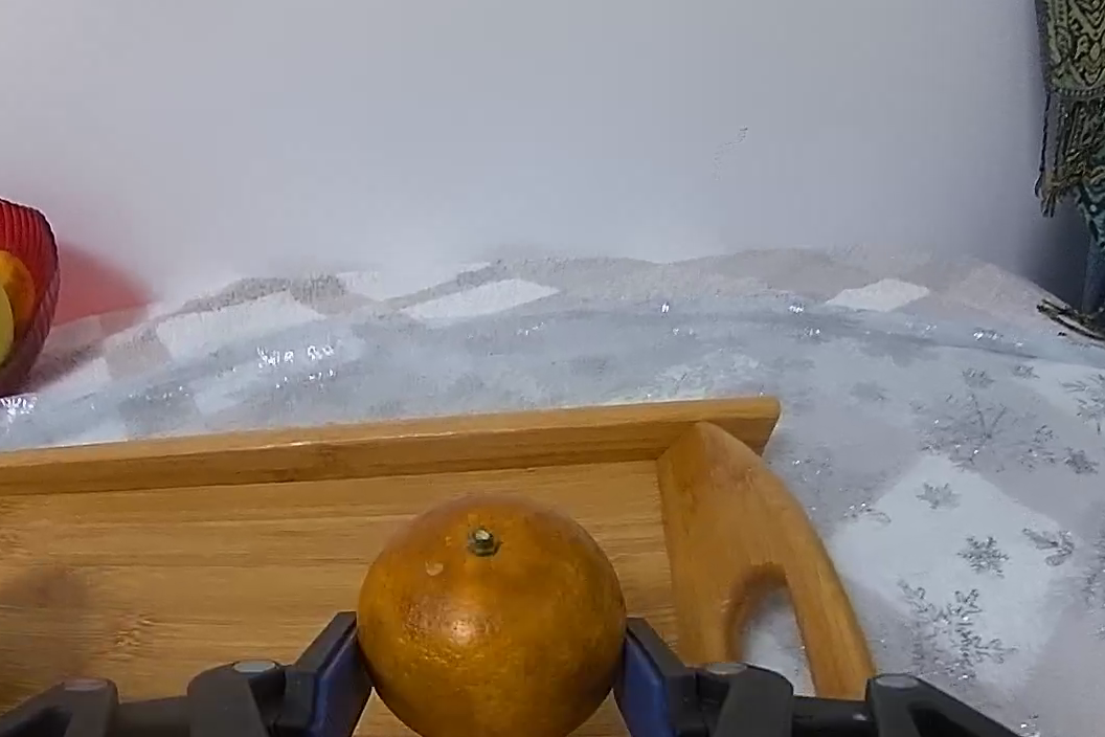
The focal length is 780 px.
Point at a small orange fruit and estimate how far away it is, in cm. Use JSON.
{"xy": [492, 607], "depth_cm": 12.0}
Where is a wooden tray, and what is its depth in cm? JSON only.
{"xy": [143, 565], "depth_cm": 25.5}
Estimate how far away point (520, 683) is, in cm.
11.8
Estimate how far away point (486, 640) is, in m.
0.119
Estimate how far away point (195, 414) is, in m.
0.370
